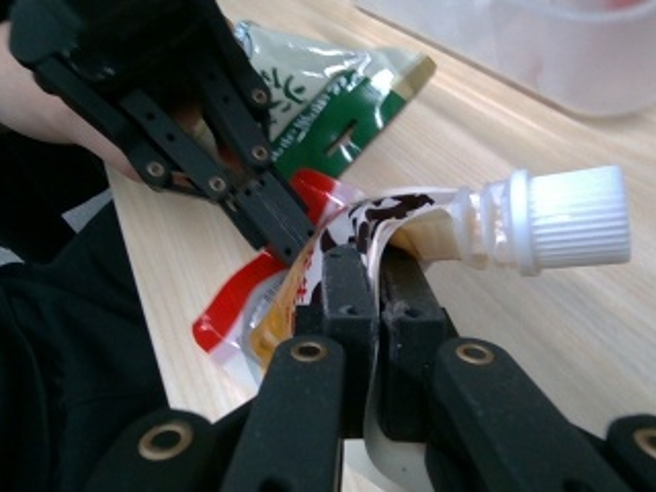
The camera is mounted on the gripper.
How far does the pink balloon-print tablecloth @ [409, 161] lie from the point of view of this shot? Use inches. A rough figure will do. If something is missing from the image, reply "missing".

missing

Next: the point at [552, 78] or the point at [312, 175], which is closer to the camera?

The point at [552, 78].

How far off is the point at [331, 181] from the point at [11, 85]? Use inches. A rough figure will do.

Approximately 6in.

